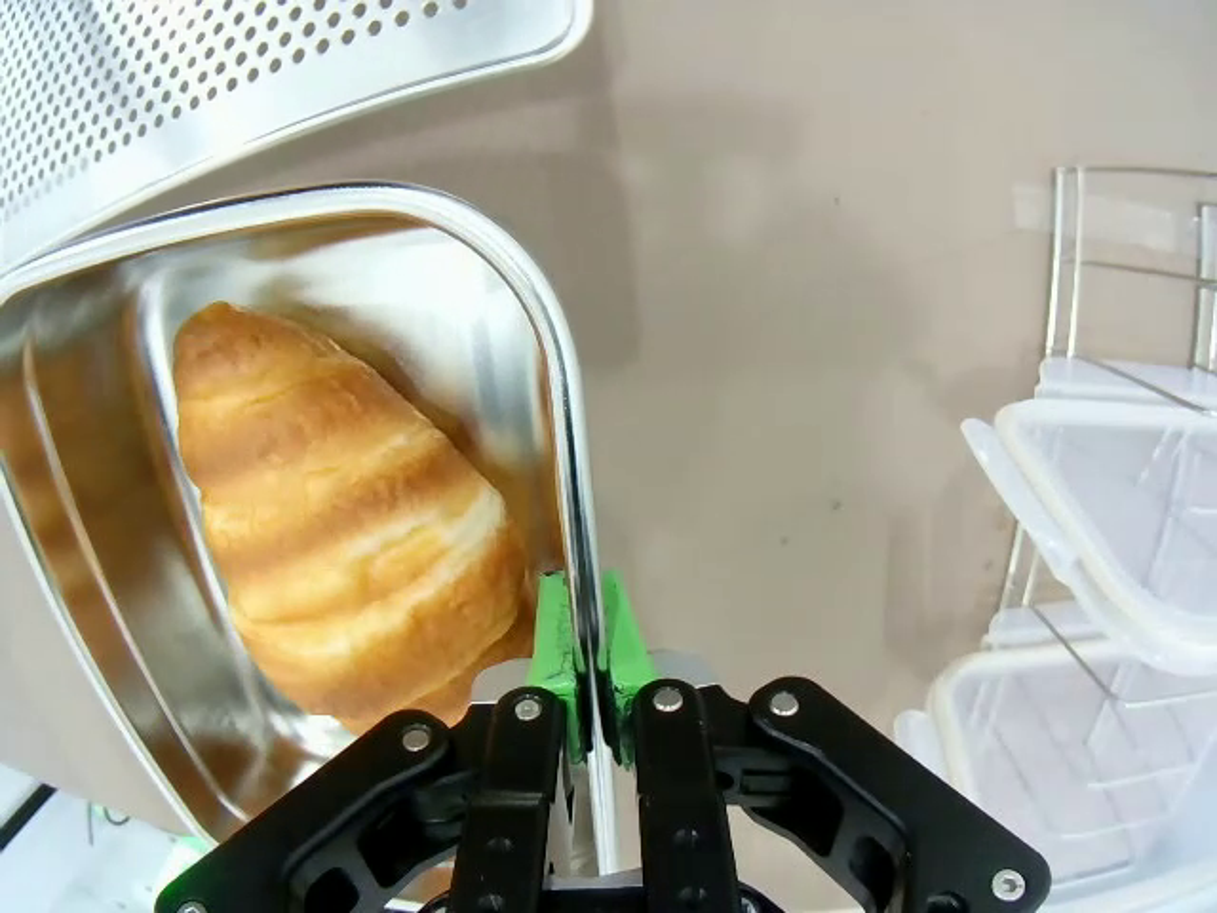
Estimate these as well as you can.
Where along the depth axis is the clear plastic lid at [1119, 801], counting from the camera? Looking through the camera, the clear plastic lid at [1119, 801] is about 33.1 centimeters away.
